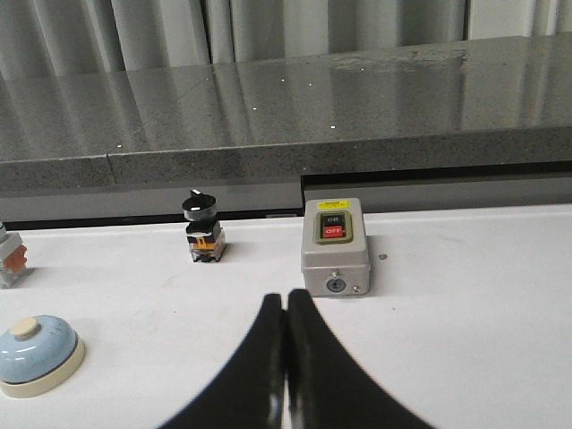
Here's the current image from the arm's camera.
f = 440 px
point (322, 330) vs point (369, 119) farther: Point (369, 119).
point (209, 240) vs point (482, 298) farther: Point (209, 240).
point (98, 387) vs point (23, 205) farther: Point (23, 205).
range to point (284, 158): 49.5 centimeters.
